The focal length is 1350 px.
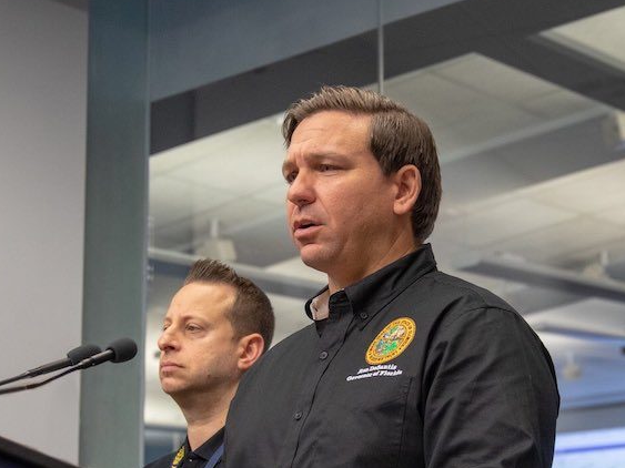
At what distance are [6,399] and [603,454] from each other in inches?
77.6

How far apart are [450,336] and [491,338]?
0.17 feet

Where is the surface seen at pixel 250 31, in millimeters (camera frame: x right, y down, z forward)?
(-222, -725, 4845)

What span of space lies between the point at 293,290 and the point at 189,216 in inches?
20.9

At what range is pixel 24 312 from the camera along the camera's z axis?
4.67 meters

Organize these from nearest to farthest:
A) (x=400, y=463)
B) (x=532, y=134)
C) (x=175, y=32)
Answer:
(x=400, y=463) < (x=532, y=134) < (x=175, y=32)

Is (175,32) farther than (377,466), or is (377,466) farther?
(175,32)

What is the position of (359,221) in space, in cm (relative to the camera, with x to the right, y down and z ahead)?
(7, -2, 194)

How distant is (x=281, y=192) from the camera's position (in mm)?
4628

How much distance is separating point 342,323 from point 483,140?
2.33 metres

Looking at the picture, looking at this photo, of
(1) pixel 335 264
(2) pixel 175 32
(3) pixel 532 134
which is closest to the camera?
(1) pixel 335 264

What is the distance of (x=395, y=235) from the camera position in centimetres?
198

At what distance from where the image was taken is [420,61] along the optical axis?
14.2ft

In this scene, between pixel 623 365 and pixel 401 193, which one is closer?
pixel 401 193

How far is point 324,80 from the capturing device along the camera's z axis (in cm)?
457

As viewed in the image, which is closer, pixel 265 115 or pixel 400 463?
pixel 400 463

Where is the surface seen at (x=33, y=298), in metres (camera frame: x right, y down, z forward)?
(-0.96, 0.22, 4.71)

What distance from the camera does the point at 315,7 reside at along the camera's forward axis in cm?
465

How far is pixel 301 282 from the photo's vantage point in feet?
15.2

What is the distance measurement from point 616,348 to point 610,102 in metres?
1.03

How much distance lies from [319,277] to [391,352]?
9.72 ft

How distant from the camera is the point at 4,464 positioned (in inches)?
46.8

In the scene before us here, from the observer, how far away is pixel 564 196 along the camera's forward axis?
409cm
